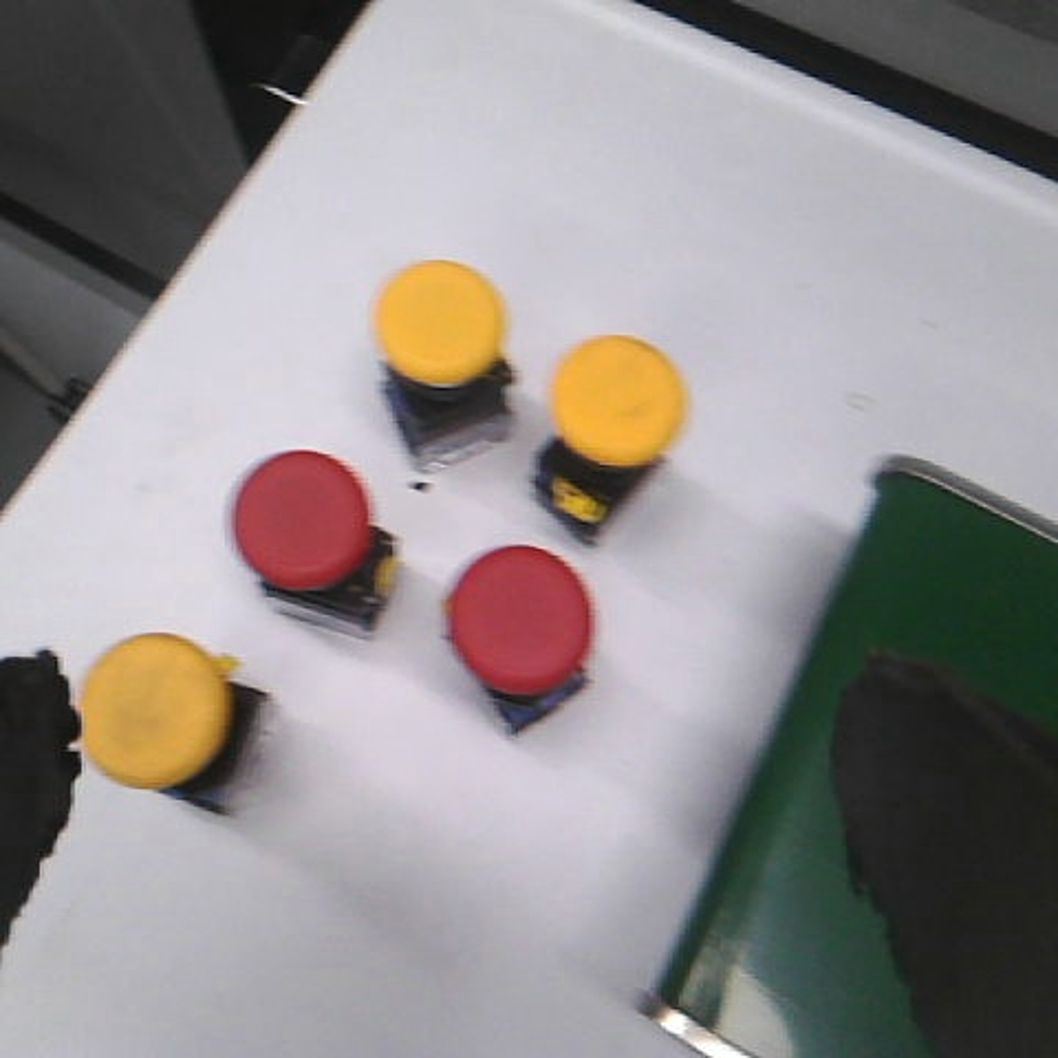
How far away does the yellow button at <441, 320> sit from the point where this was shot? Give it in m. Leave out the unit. 0.302
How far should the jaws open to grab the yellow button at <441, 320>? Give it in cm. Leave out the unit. 3.6
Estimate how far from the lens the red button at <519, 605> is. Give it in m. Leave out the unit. 0.274
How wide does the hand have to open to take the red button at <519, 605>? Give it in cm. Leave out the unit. 3.6
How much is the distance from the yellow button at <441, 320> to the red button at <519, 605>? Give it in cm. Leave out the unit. 8.4
